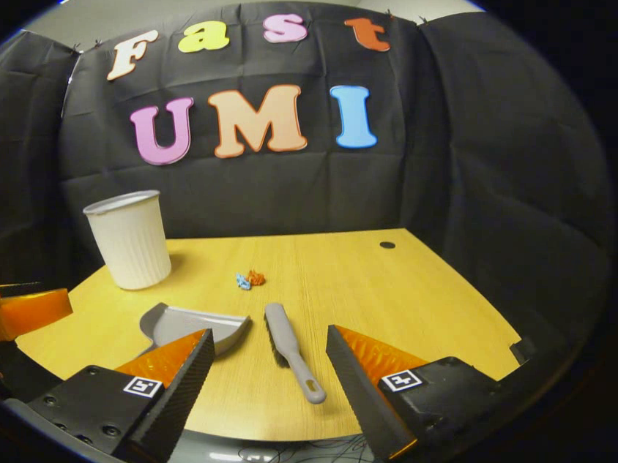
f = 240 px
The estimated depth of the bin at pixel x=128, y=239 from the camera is forty-five centimetres.
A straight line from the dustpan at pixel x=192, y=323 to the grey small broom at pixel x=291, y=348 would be twenty-three centimetres long.
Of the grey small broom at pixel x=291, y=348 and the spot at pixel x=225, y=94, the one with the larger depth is the spot at pixel x=225, y=94.
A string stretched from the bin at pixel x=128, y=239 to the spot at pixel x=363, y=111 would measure ninety-eight centimetres.
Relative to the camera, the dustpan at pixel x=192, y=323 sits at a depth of forty-one centimetres.
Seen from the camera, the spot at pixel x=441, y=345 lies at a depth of thirty-five centimetres.
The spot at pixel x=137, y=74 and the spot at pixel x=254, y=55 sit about fifty-five centimetres from each other.
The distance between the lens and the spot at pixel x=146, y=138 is seventy-five centimetres.
